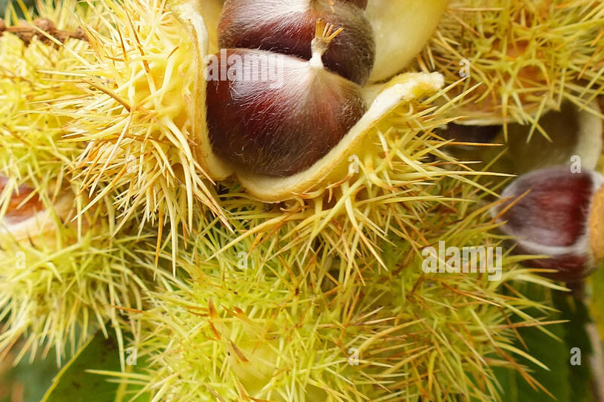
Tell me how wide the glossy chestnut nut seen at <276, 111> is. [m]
Probably around 0.027 meters.
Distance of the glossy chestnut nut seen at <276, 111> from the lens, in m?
Estimated at 0.167 meters.
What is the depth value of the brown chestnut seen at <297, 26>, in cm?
Its depth is about 17.3 centimeters.
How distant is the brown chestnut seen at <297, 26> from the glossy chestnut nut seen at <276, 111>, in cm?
1.6 centimeters
